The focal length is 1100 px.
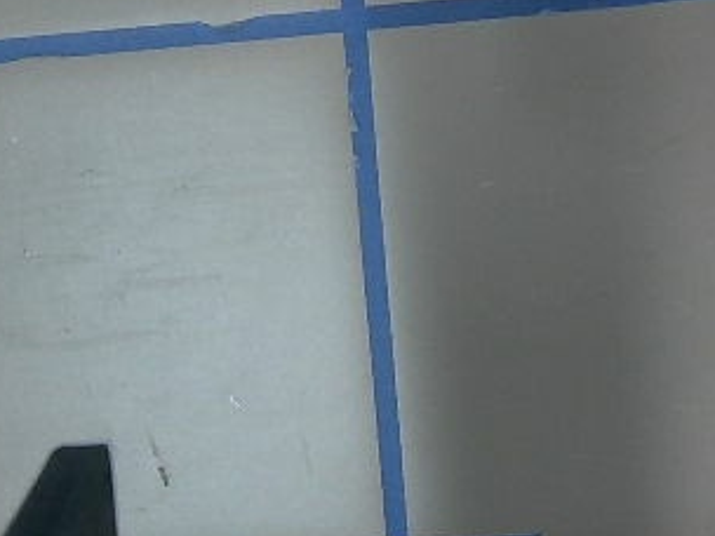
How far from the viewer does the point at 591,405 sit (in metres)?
0.49

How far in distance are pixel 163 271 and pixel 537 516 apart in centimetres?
19.9

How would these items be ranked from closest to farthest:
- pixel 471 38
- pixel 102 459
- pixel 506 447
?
pixel 102 459 < pixel 471 38 < pixel 506 447

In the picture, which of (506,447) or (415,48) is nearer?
(415,48)

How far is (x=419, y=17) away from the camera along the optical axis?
454 millimetres

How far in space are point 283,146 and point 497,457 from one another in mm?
167

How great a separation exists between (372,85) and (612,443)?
0.621 ft

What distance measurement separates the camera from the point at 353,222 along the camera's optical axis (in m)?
0.47

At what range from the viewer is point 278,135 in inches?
18.38

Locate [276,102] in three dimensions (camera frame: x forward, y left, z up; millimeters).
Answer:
(464, 34, 70)

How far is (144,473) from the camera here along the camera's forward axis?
19.78 inches

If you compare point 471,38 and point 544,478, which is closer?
point 471,38

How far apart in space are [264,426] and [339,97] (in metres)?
0.15

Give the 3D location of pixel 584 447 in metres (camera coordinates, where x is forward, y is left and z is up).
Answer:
(0.491, -0.100, -0.079)

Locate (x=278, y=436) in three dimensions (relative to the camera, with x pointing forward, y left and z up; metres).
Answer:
(0.496, 0.035, -0.075)

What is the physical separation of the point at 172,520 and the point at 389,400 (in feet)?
0.37

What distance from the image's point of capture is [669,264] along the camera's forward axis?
472mm

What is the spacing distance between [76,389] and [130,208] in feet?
0.28

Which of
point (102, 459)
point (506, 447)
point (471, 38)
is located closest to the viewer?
point (102, 459)

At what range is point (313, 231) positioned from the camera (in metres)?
0.47

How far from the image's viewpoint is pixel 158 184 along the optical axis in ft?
1.55

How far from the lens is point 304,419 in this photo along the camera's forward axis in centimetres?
49.4

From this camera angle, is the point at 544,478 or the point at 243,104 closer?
the point at 243,104
